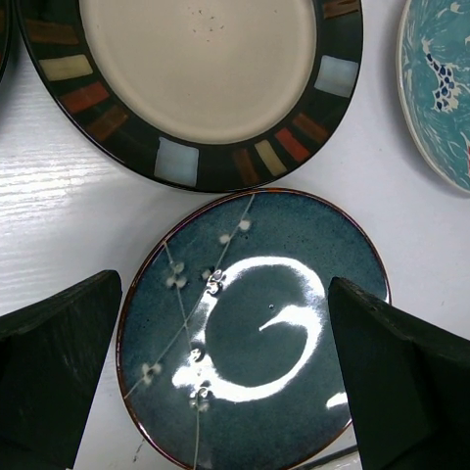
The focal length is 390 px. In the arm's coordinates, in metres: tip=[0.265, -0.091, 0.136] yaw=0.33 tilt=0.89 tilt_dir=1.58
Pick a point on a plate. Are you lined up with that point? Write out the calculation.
Plate: at (212, 97)
Where the gripper would land if it went straight down: (170, 255)
Error right in the image ≈ 0.030 m
Error up in the image ≈ 0.105 m
Image right, in the arm's axes = (cos(yaw), sin(yaw)) = (cos(0.33), sin(0.33)) = (0.946, 0.324)
Image up, in the arm's axes = (-sin(yaw), cos(yaw)) = (-0.324, 0.946)
Move = error right * image right + error up * image up = 0.030 * (0.946, 0.324) + 0.105 * (-0.324, 0.946) = (-0.006, 0.109) m
New position = tip + move = (0.265, -0.091) + (-0.006, 0.109) = (0.259, 0.018) m
Distance to move = sqrt((-0.006)^2 + 0.109^2) = 0.109 m
Lined up (within 0.02 m)? 0.109 >= 0.02, so no
